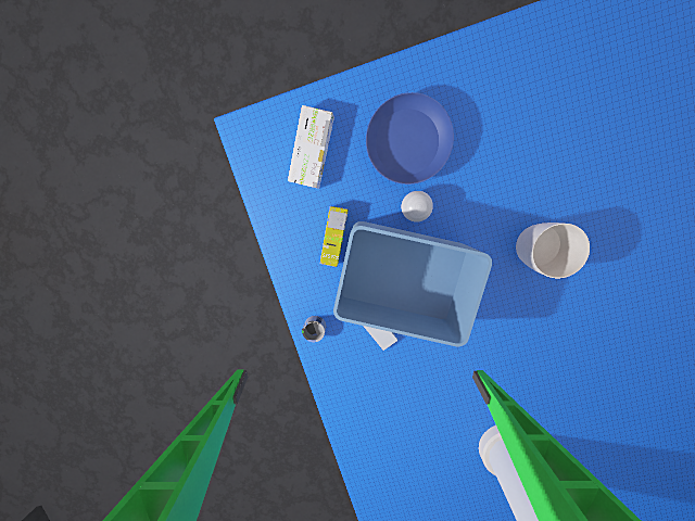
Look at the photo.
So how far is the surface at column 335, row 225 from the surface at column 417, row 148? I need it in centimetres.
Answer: 15.7 cm
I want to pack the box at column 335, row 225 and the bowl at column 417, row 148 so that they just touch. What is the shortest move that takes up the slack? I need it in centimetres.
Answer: 6.5 cm
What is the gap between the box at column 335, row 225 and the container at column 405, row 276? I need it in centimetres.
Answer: 0.9 cm
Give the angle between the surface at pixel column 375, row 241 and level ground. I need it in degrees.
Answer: 0°
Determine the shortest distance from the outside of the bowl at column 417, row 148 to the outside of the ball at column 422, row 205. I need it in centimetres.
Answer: 1.0 cm
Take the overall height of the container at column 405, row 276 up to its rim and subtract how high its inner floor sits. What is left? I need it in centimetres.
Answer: 8.6 cm
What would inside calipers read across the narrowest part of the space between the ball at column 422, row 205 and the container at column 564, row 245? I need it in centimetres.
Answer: 13.3 cm
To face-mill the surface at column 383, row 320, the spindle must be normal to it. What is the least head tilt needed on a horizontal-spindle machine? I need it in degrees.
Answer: 0°
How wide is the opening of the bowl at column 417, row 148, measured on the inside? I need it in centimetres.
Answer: 11.3 cm
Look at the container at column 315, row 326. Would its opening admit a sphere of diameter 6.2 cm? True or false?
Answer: False
